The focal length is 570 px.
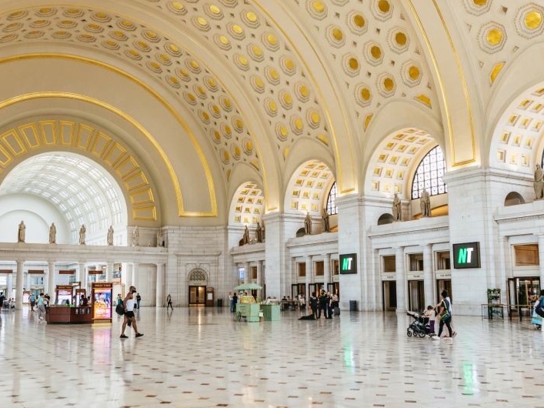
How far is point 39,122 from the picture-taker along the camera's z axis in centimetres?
3765

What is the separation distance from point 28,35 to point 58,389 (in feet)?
100

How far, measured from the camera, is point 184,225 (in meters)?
40.8

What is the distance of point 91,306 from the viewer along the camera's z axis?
850 inches

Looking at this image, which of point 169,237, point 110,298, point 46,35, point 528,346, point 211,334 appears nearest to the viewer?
point 528,346

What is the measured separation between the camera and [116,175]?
4069 centimetres

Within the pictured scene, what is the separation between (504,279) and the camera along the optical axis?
23235 millimetres

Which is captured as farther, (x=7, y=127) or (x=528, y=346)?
(x=7, y=127)

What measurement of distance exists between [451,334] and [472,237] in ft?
35.3

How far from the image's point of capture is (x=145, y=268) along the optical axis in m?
40.5

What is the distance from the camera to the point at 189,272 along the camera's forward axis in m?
41.0

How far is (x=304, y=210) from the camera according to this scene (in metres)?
37.0

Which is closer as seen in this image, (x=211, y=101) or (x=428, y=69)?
(x=428, y=69)

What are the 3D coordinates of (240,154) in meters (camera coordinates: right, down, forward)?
(-2.15, -3.35, 38.77)

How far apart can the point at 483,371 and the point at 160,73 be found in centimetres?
3260

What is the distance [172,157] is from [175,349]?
28607mm

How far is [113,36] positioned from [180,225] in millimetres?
13564

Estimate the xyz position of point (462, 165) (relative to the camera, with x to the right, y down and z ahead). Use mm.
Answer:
(8024, -1634, 24599)

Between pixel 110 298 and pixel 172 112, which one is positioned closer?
pixel 110 298

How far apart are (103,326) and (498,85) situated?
17710 mm

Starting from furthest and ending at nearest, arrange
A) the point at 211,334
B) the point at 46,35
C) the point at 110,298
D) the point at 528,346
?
1. the point at 46,35
2. the point at 110,298
3. the point at 211,334
4. the point at 528,346

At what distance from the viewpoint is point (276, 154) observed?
1409 inches

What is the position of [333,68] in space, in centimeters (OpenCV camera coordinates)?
(303, -670, 2861)
